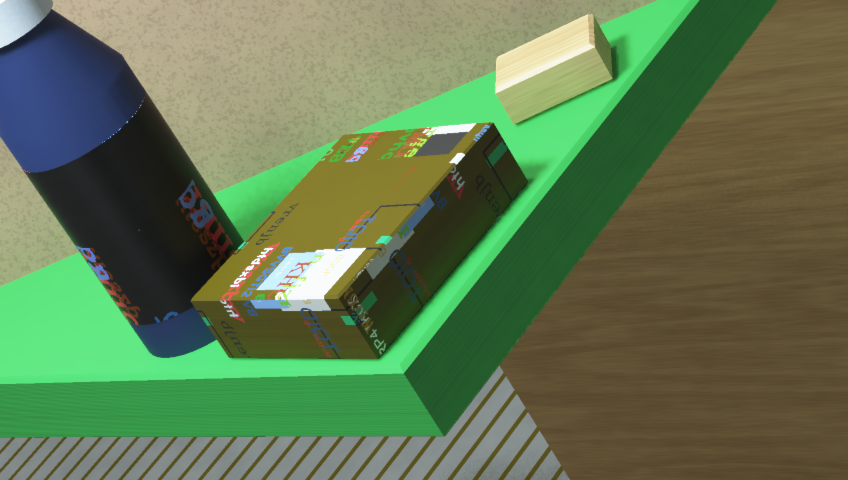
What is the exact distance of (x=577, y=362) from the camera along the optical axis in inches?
75.38

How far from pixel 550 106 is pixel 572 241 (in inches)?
2.32

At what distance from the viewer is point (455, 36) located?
942 mm

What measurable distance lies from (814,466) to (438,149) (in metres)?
1.048

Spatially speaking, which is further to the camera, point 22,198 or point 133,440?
point 133,440

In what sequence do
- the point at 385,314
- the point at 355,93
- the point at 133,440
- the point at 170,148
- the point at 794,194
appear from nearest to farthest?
the point at 385,314 < the point at 170,148 < the point at 355,93 < the point at 794,194 < the point at 133,440

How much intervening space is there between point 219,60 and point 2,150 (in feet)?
0.313

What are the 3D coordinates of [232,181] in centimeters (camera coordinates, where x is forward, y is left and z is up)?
(98.3, 7.3, 2.2)

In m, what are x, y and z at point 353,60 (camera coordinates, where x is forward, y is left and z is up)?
(0.951, 0.026, 0.066)

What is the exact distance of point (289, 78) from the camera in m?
0.957

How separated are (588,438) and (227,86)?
104.9 centimetres

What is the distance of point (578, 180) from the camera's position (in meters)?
0.862

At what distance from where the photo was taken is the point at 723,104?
5.412ft

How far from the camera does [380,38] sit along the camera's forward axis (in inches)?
37.20

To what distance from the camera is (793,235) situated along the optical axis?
1.695 m

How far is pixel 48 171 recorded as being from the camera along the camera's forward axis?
852 mm

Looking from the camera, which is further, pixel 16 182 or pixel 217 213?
pixel 16 182
